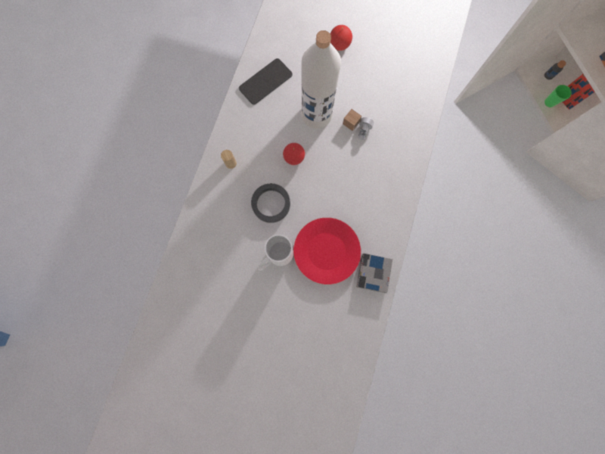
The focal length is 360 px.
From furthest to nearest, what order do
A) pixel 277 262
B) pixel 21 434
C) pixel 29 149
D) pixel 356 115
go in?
pixel 29 149
pixel 21 434
pixel 356 115
pixel 277 262

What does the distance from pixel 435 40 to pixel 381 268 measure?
70.7 cm

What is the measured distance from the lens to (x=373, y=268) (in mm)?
920

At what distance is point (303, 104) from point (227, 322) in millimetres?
591

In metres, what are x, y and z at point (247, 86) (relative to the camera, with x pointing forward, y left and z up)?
(1.038, 0.157, 0.401)

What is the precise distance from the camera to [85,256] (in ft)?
5.10

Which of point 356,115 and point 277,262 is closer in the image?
point 277,262

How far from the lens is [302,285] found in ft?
3.08

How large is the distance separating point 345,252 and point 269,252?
0.650 ft

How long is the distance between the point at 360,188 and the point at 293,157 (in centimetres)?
20.2

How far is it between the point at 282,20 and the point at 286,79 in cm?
20.1

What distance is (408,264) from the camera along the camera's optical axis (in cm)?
155.4

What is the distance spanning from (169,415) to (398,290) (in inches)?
39.24

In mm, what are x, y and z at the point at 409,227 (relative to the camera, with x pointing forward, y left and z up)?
(969, -286, -1)

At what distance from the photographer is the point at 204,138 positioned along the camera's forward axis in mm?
1660

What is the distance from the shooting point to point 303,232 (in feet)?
3.11

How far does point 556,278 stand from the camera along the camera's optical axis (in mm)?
1546

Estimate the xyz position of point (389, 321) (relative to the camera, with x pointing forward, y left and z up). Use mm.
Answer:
(1508, -360, -391)

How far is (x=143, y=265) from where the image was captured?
154.7 centimetres

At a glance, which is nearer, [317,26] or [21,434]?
[317,26]

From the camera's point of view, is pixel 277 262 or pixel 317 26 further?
pixel 317 26

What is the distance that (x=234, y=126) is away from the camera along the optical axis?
1.02m

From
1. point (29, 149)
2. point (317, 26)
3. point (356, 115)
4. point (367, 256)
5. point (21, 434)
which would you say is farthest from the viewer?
point (29, 149)
